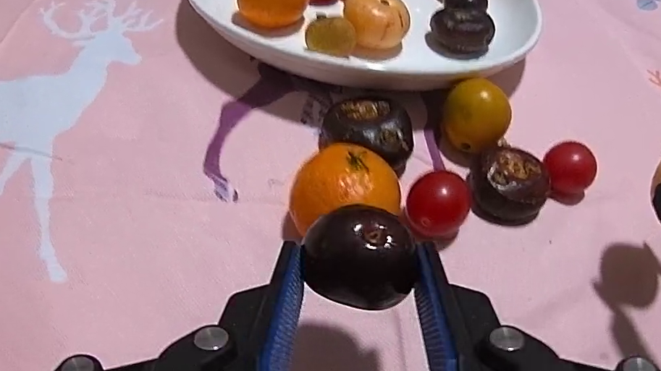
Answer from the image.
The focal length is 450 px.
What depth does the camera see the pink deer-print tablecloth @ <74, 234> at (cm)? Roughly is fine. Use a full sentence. Looking through the camera, the pink deer-print tablecloth @ <74, 234> is about 17 centimetres away.
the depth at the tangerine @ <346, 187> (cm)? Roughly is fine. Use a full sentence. The depth of the tangerine @ <346, 187> is 17 centimetres.
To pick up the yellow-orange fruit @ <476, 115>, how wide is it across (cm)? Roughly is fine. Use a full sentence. Measured across, the yellow-orange fruit @ <476, 115> comes to 4 centimetres.
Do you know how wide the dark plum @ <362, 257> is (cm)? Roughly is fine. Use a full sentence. The dark plum @ <362, 257> is roughly 3 centimetres across.
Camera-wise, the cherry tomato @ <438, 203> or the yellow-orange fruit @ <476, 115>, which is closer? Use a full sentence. Between the cherry tomato @ <438, 203> and the yellow-orange fruit @ <476, 115>, the lens is nearest to the cherry tomato.
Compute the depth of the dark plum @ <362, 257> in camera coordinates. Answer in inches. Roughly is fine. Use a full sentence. Along the camera's viewing axis, the dark plum @ <362, 257> is 4 inches out.
